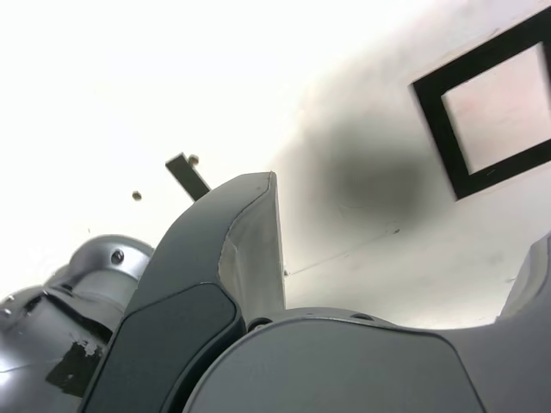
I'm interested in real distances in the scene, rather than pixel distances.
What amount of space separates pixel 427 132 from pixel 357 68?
0.072 metres

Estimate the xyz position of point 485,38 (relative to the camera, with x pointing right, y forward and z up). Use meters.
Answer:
(0.138, 0.215, 0.109)

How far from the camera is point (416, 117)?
243mm

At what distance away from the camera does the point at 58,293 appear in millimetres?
252

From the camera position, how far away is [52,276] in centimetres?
32.4

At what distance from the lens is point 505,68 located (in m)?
0.223

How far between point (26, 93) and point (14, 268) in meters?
0.191

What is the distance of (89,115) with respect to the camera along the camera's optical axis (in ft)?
0.847

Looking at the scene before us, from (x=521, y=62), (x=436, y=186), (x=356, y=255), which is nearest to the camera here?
(x=521, y=62)

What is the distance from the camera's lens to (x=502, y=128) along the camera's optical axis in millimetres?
243

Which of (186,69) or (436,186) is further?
(436,186)

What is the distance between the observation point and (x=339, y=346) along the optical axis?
2.24 inches

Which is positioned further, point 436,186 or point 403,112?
point 436,186

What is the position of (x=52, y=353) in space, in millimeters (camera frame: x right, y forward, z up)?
(-151, 227, -100)

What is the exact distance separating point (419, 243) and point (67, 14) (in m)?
0.322

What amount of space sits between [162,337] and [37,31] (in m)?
0.263

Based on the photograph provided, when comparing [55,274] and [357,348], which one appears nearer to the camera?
[357,348]

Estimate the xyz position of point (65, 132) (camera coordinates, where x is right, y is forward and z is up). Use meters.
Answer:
(-0.166, 0.266, 0.060)

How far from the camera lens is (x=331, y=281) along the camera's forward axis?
0.324 meters

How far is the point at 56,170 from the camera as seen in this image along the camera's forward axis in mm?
283

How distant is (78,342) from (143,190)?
0.125m

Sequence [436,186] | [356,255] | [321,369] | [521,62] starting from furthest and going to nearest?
1. [356,255]
2. [436,186]
3. [521,62]
4. [321,369]

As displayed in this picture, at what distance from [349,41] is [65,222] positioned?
28.6 cm
